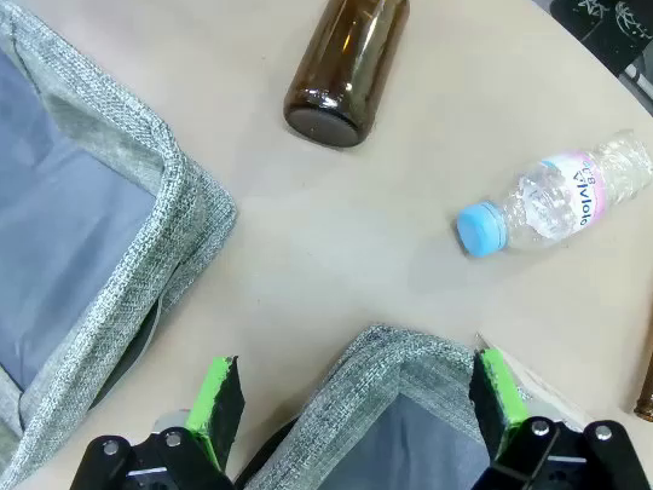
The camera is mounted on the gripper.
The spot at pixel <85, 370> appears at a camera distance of 0.165 m.
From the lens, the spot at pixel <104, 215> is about 0.252 m away.
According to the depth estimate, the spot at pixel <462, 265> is 0.277 m from the camera.
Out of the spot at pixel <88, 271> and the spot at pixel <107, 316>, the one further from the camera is the spot at pixel <88, 271>.
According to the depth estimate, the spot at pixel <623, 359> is 0.280 m from the camera.
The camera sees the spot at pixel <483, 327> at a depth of 0.272 m.
